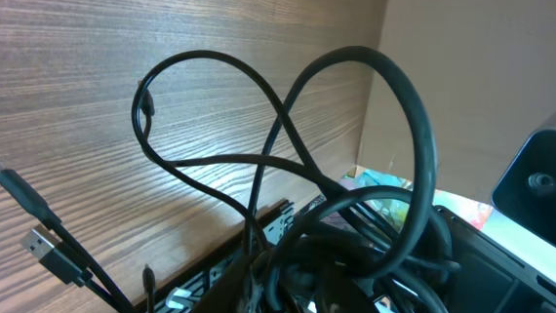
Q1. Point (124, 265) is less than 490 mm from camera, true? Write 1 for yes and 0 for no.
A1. 1

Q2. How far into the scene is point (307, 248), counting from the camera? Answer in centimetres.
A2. about 10.3 cm

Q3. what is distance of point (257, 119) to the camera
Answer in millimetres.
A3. about 501 mm

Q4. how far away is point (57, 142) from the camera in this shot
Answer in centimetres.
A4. about 28.0 cm

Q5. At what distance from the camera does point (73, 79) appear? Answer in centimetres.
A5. about 27.6 cm

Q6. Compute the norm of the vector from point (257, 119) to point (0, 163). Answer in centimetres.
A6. about 31.6 cm

